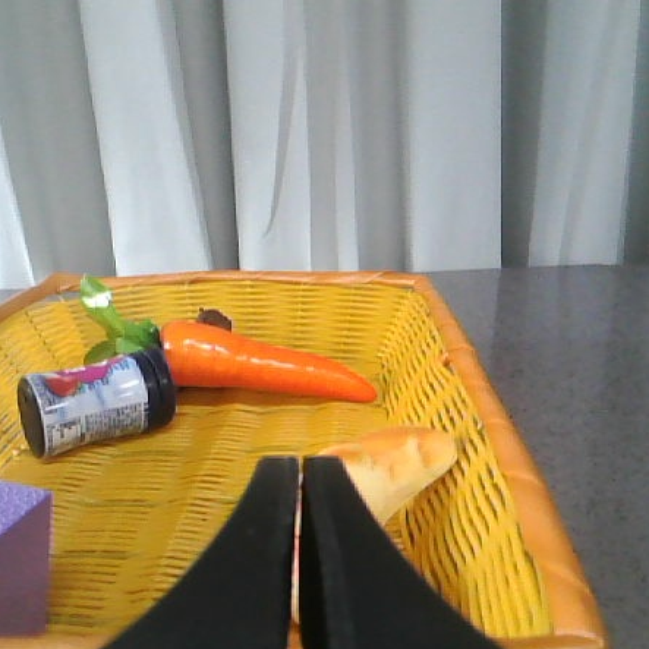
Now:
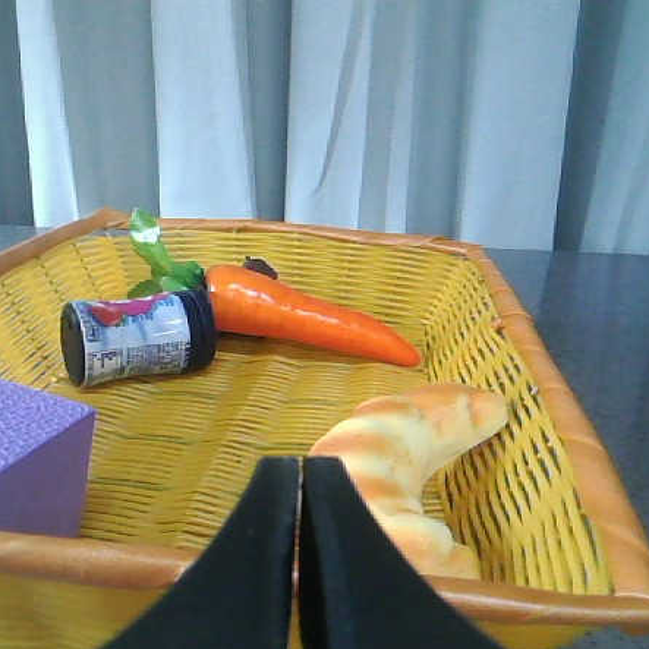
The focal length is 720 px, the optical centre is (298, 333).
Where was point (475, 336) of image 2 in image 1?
[425, 370]
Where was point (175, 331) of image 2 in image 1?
[132, 394]
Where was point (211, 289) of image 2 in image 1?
[166, 346]
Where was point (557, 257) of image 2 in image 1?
[506, 274]
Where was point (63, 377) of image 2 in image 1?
[25, 448]
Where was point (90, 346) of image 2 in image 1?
[47, 418]
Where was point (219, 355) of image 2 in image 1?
[180, 409]
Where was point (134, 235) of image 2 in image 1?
[85, 300]
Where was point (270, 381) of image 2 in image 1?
[232, 432]
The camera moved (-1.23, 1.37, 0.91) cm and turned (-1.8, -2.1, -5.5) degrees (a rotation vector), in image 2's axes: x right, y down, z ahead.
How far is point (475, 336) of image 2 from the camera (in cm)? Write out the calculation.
In image 1: (425, 370)
Lens distortion: small
Corrected for the turn = (425, 370) rotated by (1.8, 2.1, 5.5) degrees = (449, 361)
Disparity in x = 449 - 475 = -26 px
Pixels from centre = 449 - 298 = 151 px
Depth = (focal length · move right - pixels from centre · move ahead) / disparity = (720 · (-1.23) - 151 · 0.91) / (-26) = (-885.6 - 137.41) / (-26) = -1023.01 / (-26) = 39.3 cm
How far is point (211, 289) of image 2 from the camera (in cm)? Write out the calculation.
In image 1: (166, 346)
Lens distortion: small
Corrected for the turn = (166, 346) rotated by (1.8, 2.1, 5.5) degrees = (193, 312)
Disparity in y = 312 - 289 = 23 px
Pixels from centre = 312 - 333 = -21 px
Depth = (focal length · move down - pixels from centre · move ahead) / disparity = (720 · 1.37 - (-21) · 0.91) / 23 = (986.4 - (-19.11)) / 23 = 1005.51 / 23 = 43.7 cm
